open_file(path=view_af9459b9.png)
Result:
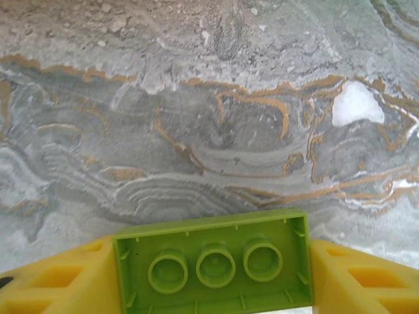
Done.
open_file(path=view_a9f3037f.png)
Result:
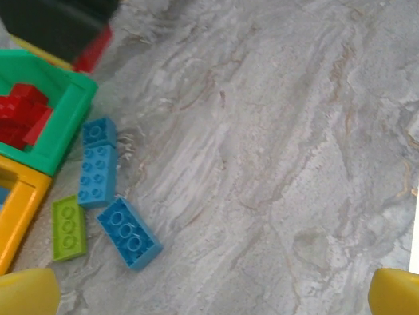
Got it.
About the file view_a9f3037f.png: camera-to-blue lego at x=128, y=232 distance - 29 cm
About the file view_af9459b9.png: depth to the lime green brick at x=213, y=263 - 9 cm
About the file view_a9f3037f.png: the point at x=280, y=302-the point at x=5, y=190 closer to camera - the point at x=280, y=302
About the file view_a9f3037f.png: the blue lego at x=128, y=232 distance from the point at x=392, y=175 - 24 cm
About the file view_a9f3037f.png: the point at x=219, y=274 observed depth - 27 cm
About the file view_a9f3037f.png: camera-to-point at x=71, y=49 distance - 17 cm
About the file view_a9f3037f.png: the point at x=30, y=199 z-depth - 31 cm
